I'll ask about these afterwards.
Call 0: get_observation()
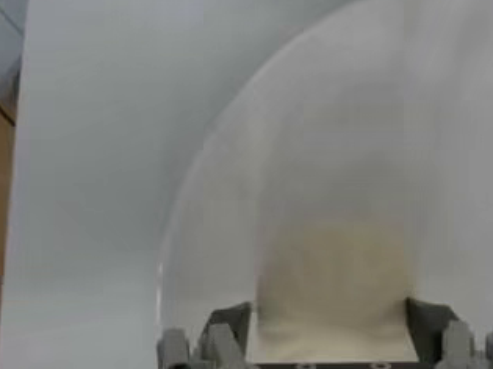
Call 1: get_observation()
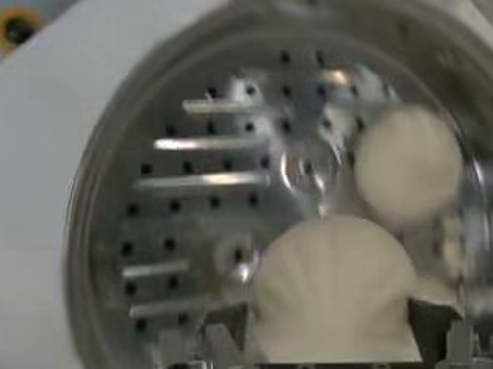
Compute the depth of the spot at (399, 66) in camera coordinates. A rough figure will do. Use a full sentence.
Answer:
Measured from the camera, the spot at (399, 66) is 35 centimetres away.
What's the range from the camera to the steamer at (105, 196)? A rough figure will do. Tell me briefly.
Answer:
The steamer at (105, 196) sits 31 centimetres from the camera.
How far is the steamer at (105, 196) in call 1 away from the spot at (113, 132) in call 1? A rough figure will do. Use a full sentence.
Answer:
The straight-line distance between the steamer at (105, 196) in call 1 and the spot at (113, 132) in call 1 is 4 centimetres.
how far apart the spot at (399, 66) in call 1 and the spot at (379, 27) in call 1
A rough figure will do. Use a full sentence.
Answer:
The distance from the spot at (399, 66) in call 1 to the spot at (379, 27) in call 1 is 3 centimetres.
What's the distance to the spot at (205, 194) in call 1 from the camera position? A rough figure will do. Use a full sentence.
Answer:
The distance from the camera to the spot at (205, 194) in call 1 comes out to 33 centimetres.
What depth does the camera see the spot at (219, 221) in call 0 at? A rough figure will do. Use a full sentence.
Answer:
The camera sees the spot at (219, 221) in call 0 at a depth of 25 centimetres.
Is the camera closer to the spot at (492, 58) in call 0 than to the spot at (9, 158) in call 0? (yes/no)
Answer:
yes
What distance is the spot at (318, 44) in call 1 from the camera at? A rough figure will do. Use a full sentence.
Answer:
The distance between the lens and the spot at (318, 44) in call 1 is 34 centimetres.
